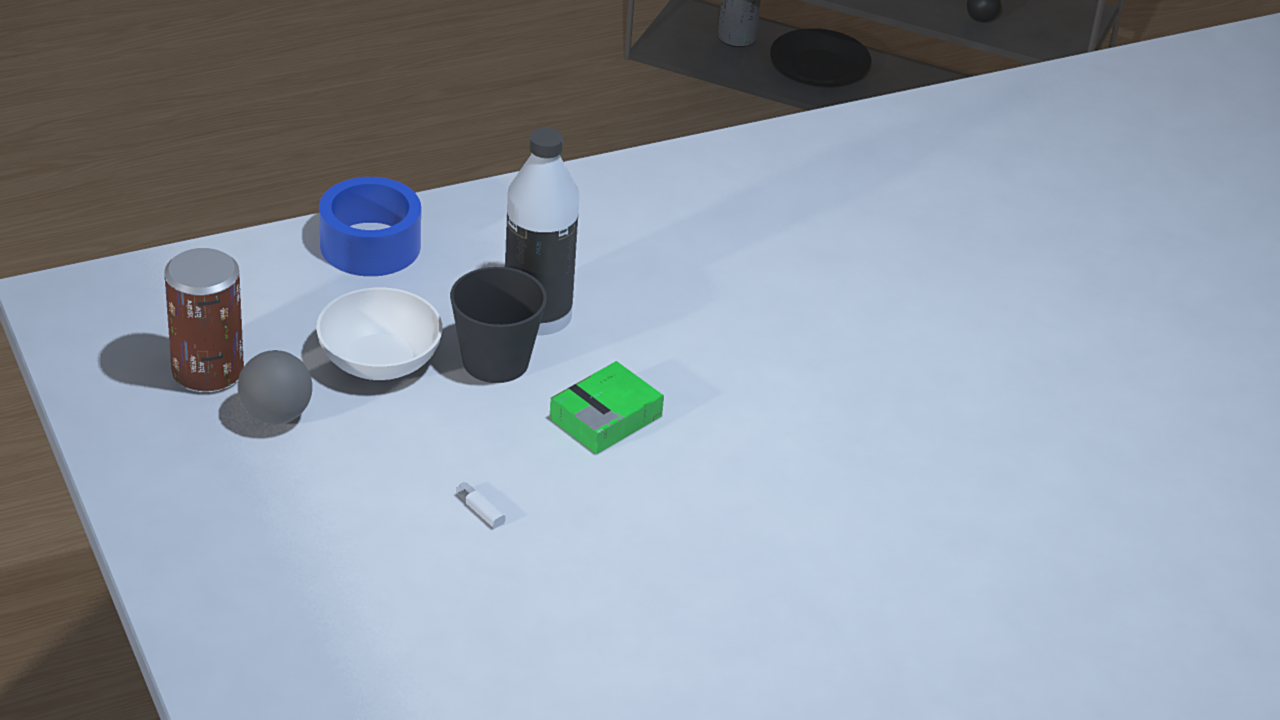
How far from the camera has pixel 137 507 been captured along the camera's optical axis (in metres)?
2.118

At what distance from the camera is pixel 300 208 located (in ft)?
12.181

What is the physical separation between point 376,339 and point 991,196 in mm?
682

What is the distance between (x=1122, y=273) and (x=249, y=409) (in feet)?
2.929

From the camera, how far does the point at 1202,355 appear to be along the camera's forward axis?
2378mm

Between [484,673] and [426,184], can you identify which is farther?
[426,184]

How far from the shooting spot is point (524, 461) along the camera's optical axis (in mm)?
2196

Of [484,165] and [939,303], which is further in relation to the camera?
[484,165]

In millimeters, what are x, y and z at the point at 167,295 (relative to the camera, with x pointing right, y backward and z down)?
(-421, -2184, -57)

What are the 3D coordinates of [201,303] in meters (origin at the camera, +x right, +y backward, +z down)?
(-0.388, -2.167, -0.050)

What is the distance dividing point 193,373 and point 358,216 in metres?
0.300

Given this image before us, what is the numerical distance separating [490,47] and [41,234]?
85.8cm

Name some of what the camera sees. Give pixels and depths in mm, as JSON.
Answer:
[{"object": "box", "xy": [606, 407], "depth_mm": 2219}, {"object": "cup", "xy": [497, 321], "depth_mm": 2309}]

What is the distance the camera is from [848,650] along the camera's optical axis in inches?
80.44

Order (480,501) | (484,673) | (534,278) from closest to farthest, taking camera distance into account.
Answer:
1. (484,673)
2. (480,501)
3. (534,278)

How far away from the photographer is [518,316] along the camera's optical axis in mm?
2300

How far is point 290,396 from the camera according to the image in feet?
7.128

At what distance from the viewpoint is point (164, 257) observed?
2388 mm
